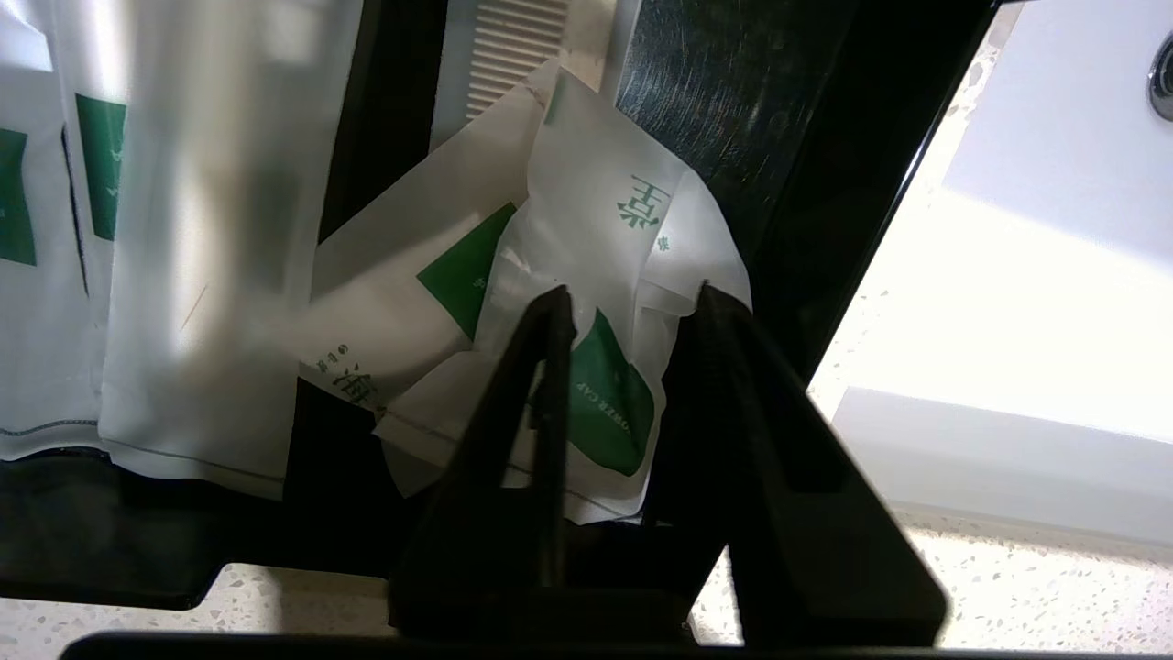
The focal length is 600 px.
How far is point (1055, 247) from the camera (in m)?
0.35
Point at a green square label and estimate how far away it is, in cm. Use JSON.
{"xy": [99, 113], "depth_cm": 11.7}
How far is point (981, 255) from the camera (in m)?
0.35
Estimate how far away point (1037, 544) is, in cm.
23.8
